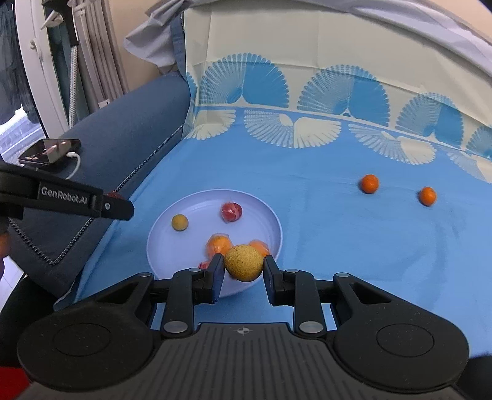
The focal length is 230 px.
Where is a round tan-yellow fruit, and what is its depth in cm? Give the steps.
Location: (243, 261)
Edge pixels: (230, 249), (258, 276)
Span in pixels = √((258 − 230)² + (276 − 249)²) = 39 px
Actual span ≈ 2.3 cm
Distance from the camera = focal length × actual span ÷ span in pixels = 230 × 2.3 ÷ 39 = 13.6 cm
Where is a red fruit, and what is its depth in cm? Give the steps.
Location: (231, 211)
Edge pixels: (221, 212), (242, 212)
Span in pixels = 242 − 221 = 21 px
Actual span ≈ 3.3 cm
Distance from the camera = focal length × actual span ÷ span in pixels = 230 × 3.3 ÷ 21 = 36.1 cm
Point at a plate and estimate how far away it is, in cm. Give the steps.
Location: (173, 250)
Edge pixels: (147, 241), (278, 219)
Span in pixels = √((278 − 147)² + (241 − 219)²) = 133 px
Actual span ≈ 19.9 cm
Distance from the camera = focal length × actual span ÷ span in pixels = 230 × 19.9 ÷ 133 = 34.4 cm
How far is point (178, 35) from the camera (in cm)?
55.6
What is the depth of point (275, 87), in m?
0.581
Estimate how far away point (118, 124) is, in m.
0.409
